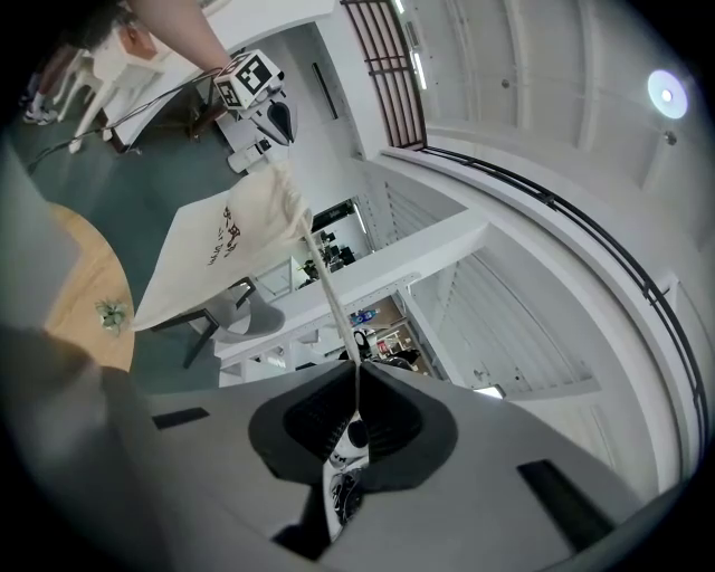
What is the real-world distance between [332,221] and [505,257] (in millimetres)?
5309

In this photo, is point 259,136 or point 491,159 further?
point 491,159

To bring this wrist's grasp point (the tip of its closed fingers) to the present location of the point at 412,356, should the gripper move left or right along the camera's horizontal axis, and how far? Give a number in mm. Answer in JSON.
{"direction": "right", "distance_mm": 434}

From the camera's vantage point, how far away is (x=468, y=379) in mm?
2277

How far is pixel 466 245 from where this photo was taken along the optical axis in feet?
3.564

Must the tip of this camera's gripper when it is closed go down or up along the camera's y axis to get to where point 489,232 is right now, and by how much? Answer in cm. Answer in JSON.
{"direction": "up", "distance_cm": 39.9}

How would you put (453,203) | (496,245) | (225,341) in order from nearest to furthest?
1. (225,341)
2. (496,245)
3. (453,203)

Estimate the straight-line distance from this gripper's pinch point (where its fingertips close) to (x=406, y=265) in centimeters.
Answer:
97.3

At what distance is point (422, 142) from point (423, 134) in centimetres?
15.1

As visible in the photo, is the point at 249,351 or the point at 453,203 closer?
the point at 249,351

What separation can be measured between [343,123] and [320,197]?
1.724 m

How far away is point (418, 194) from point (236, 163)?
10.948 feet

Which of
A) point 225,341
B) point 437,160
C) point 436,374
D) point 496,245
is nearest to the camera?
point 225,341

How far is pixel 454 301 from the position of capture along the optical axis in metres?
2.641

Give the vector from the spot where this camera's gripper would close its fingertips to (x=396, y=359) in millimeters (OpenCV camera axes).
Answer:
(219, 422, 851)

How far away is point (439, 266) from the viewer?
1153 millimetres

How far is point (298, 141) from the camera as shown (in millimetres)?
2741

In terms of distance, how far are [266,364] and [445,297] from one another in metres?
2.828

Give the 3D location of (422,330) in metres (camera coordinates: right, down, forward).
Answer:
(0.331, 0.266, 0.858)

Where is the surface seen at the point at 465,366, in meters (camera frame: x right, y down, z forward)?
(1.725, 1.434, 2.375)

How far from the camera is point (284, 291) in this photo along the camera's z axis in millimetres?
3067

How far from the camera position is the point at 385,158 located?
235.4 cm

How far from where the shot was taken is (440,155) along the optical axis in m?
2.342

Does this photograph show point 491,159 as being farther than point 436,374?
Yes

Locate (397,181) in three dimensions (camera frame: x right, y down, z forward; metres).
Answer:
(0.489, -1.333, 2.082)

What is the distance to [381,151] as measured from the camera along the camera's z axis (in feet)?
8.092

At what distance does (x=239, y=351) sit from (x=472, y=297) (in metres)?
2.660
